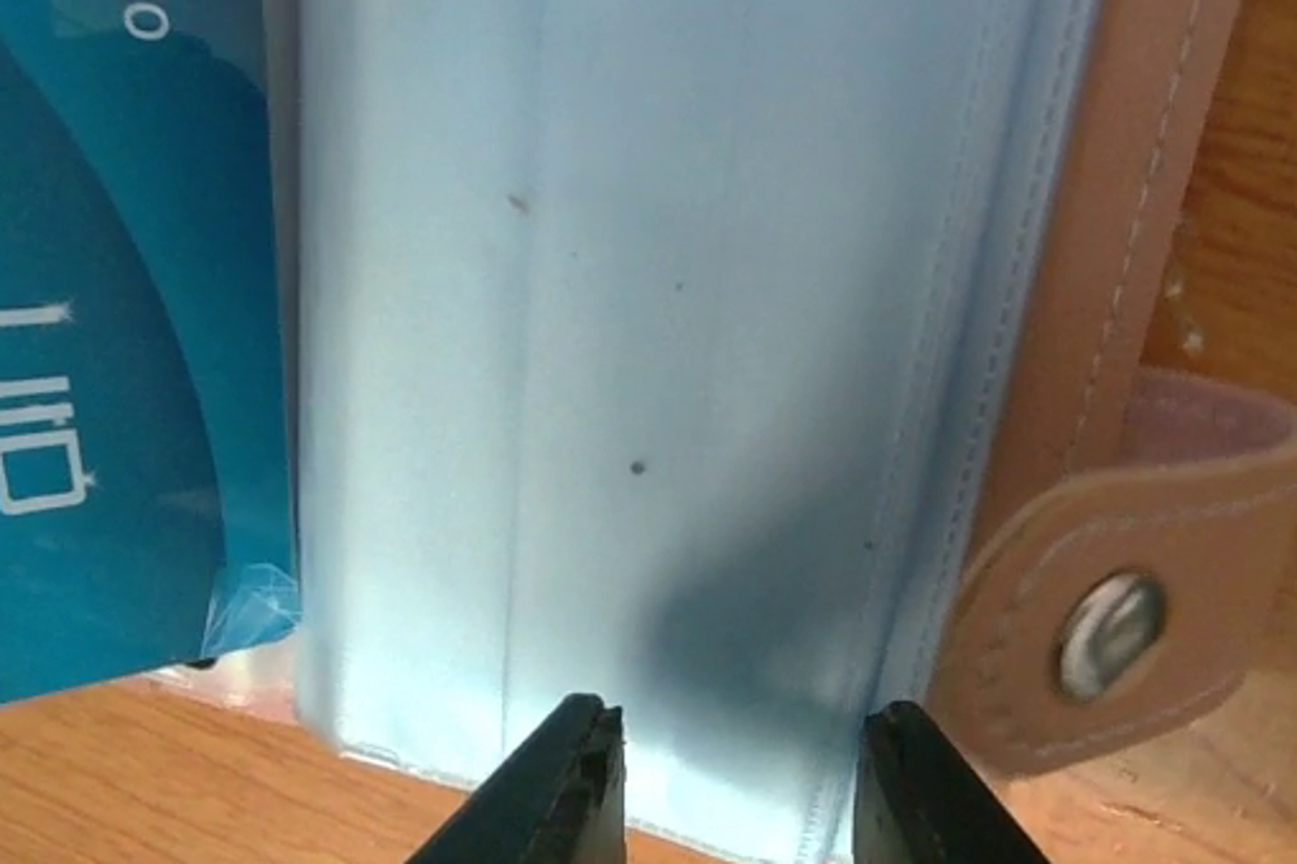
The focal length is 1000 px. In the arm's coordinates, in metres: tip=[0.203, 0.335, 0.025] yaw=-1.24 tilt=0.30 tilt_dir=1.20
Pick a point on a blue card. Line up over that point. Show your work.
Blue card: at (62, 279)
Where the gripper would land: (761, 714)
Error right in the image: about -0.056 m
Error up in the image: about 0.046 m
Image right, in the arm's axes = (cos(yaw), sin(yaw)) = (cos(-1.24), sin(-1.24)) = (0.325, -0.946)
Image up, in the arm's axes = (-sin(yaw), cos(yaw)) = (0.946, 0.325)
Move = error right * image right + error up * image up = -0.056 * (0.325, -0.946) + 0.046 * (0.946, 0.325) = (0.025, 0.068) m
New position = tip + move = (0.203, 0.335) + (0.025, 0.068) = (0.228, 0.403) m
Distance to move = sqrt(0.025^2 + 0.068^2) = 0.072 m
Lined up before moving (within 0.02 m)? 0.072 >= 0.02, so no
